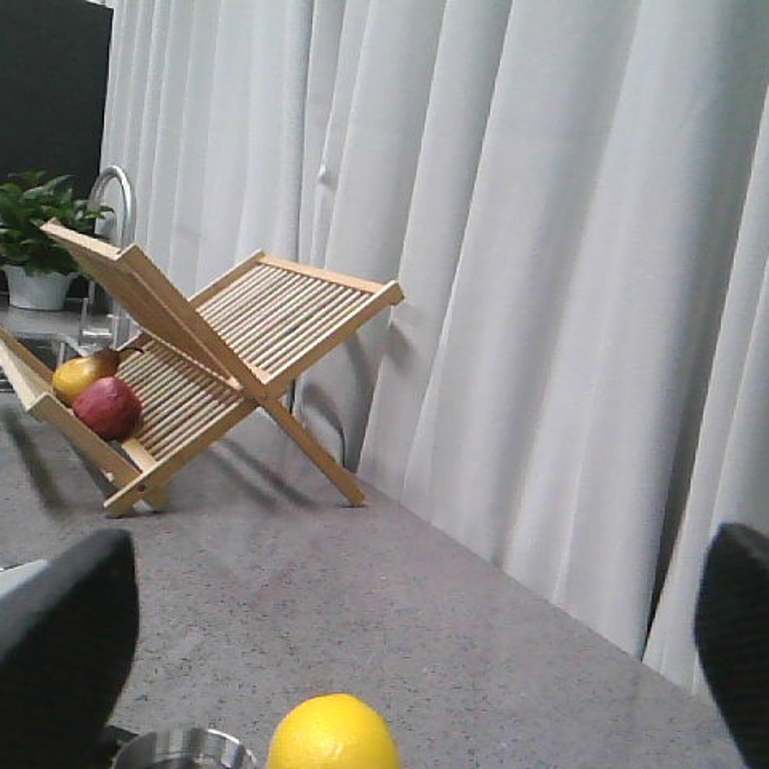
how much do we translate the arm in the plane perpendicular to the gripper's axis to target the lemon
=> left: 4.5 cm / down: 22.5 cm
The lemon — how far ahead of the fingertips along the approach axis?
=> roughly 19.4 cm
